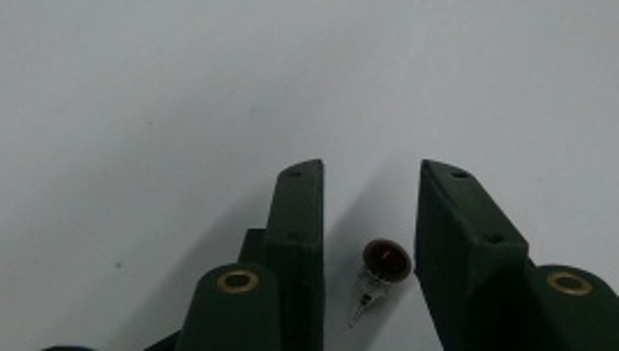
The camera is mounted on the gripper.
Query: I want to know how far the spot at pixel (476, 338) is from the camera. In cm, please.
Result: ~7.5 centimetres
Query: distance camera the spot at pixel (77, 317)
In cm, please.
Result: ~11.5 centimetres
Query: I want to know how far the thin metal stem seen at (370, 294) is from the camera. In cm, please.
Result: ~11.8 centimetres
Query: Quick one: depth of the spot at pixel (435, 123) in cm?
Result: ~13.7 centimetres
